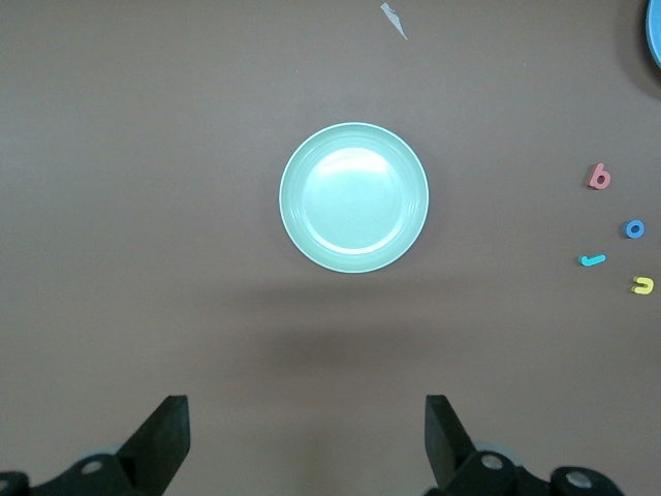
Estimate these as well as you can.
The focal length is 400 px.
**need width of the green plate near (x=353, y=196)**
0.198 meters

